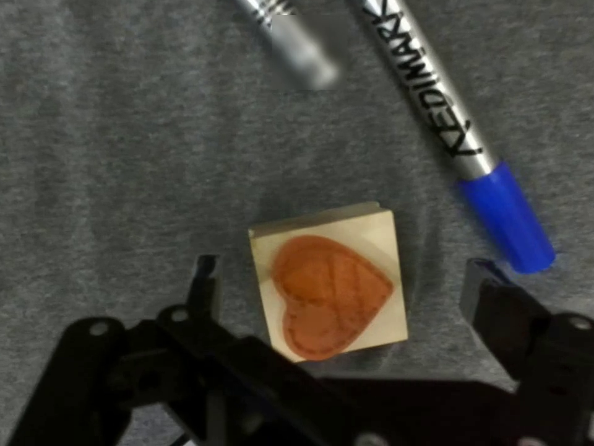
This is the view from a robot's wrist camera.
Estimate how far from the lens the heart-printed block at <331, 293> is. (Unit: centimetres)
16.3

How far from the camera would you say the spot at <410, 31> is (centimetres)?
15.8

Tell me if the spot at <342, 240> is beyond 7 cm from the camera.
yes

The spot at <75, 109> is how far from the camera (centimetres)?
15.5

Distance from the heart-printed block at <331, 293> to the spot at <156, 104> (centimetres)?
9.2

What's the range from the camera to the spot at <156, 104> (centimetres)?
15.9

